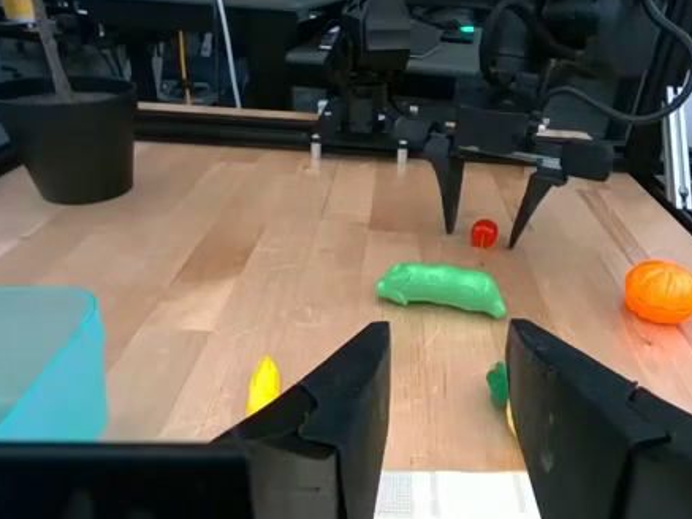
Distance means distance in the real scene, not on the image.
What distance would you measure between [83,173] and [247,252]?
185mm

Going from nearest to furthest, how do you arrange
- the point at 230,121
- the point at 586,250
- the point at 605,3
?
1. the point at 605,3
2. the point at 586,250
3. the point at 230,121

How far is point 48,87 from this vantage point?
1.739 feet

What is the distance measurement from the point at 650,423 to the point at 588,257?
43.2 centimetres

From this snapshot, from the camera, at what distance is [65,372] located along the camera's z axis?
9.11 inches

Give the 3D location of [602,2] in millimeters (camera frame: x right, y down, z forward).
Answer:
(176, -177, 333)

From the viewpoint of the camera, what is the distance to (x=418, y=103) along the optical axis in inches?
36.40

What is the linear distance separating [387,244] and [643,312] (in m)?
0.217

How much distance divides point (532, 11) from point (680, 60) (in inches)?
12.71

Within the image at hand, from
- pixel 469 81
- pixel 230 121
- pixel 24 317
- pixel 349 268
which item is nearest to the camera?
pixel 24 317

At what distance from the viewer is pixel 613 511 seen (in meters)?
0.058

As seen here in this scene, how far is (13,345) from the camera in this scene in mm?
277

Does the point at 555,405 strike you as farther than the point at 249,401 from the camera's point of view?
No

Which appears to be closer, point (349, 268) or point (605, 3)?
point (605, 3)

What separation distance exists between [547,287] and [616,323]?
0.062m

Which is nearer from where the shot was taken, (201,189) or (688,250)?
(688,250)

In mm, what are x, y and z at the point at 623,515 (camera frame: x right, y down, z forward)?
(32, 29, 55)

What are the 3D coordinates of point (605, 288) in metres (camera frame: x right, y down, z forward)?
(0.215, 0.024, 0.404)

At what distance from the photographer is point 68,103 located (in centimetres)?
46.3

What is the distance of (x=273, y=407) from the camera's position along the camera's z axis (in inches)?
2.78

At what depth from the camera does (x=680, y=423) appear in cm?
5.9

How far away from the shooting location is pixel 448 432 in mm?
276

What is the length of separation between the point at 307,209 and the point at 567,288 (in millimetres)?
259
